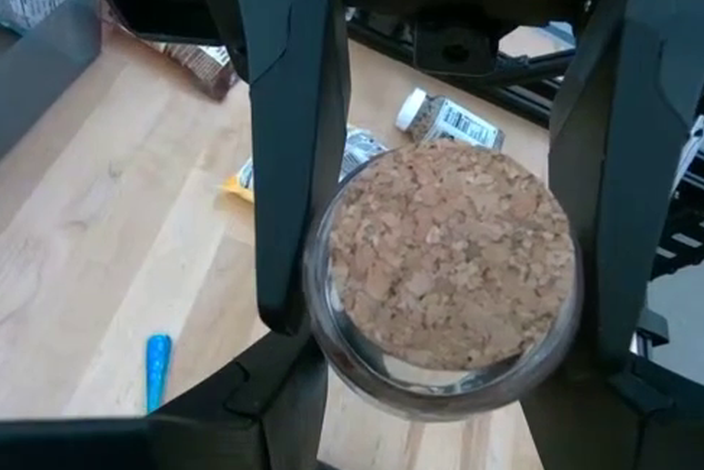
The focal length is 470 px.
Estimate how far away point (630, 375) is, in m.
0.067
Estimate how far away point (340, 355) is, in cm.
6.3
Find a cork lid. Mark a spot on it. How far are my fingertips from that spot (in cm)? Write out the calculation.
Where the fingertips would meet: pixel (414, 315), depth ≈ 11.0 cm
Cork lid: pixel (451, 255), depth ≈ 5.8 cm
Forward = object depth - fingertip depth = 5.8 - 11.0 = -5.2 cm
Right of the fingertips ≈ 0.0 cm
Down from the fingertips ≈ -1.6 cm
Straight-line distance = sqrt(forward^2 + right^2 + down^2) = sqrt((-5.2)^2 + 0.0^2 + (-1.6)^2) = 5.4 cm
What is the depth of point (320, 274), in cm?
6.5
